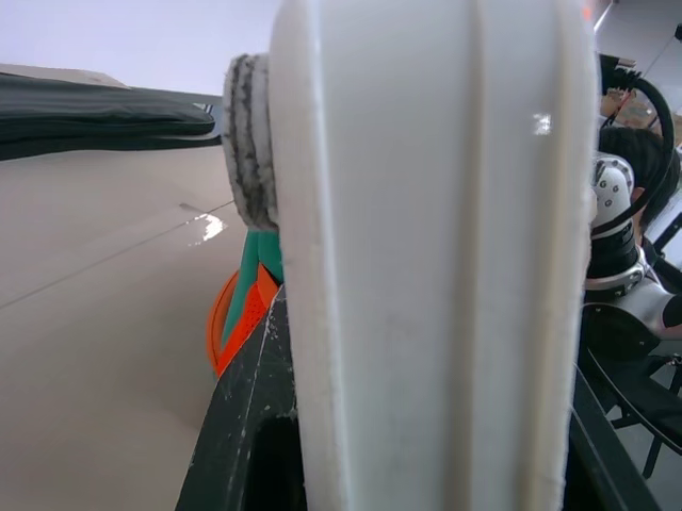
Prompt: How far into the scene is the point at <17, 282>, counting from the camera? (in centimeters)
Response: Around 27.6 centimeters.

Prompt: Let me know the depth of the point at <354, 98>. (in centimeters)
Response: 5.4 centimeters or so.

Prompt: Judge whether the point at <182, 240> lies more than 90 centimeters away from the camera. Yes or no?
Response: no

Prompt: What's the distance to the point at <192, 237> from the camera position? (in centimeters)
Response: 41.3 centimeters.

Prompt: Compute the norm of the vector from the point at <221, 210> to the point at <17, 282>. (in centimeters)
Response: About 24.2 centimeters, straight-line.

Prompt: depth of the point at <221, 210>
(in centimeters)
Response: Looks like 49.5 centimeters.

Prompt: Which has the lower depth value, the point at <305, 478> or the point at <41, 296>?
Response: That would be the point at <305, 478>.

